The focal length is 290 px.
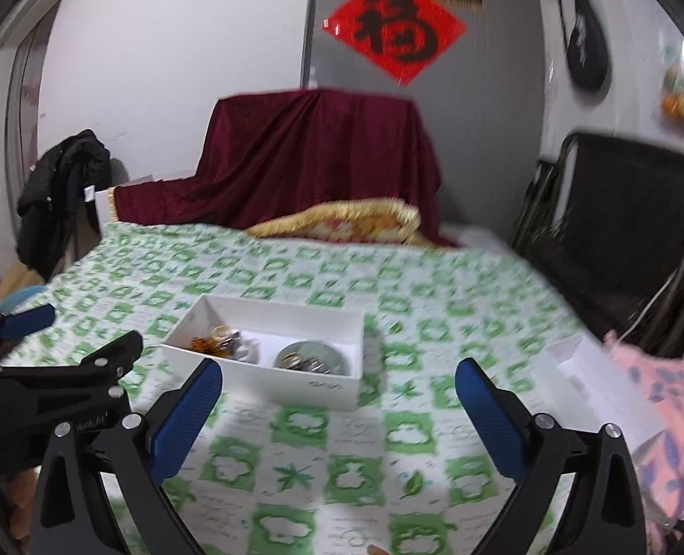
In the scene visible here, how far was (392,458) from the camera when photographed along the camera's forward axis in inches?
7.31

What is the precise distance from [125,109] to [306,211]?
93.0 cm

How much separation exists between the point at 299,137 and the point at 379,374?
1.379ft

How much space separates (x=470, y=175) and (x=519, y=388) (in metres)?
0.711

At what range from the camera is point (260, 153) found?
0.472 meters

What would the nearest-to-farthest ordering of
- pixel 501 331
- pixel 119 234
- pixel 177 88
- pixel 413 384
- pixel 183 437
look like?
pixel 183 437
pixel 413 384
pixel 501 331
pixel 119 234
pixel 177 88

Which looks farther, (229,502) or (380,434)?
(380,434)

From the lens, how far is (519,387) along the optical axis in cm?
24.1

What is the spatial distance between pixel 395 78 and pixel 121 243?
2.775 ft

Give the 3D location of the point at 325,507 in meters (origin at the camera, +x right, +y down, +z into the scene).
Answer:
(-0.011, 0.158, 0.147)

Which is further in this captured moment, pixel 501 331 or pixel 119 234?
pixel 119 234

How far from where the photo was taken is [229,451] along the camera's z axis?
0.178 metres

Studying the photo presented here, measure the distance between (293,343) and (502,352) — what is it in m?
0.246

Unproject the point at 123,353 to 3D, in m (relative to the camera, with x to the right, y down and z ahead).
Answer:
(-0.109, 0.038, 0.108)

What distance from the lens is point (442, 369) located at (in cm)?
27.2

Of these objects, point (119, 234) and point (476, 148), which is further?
point (476, 148)

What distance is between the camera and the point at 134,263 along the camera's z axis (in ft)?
1.432

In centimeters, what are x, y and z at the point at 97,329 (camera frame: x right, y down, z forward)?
(-32.1, 6.7, 26.5)

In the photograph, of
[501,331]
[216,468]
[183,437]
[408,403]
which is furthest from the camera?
[501,331]

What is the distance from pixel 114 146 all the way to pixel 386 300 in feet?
3.857

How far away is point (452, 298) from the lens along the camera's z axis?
1.303 feet

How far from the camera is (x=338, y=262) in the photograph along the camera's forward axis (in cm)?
47.1

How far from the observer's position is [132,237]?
0.519 m
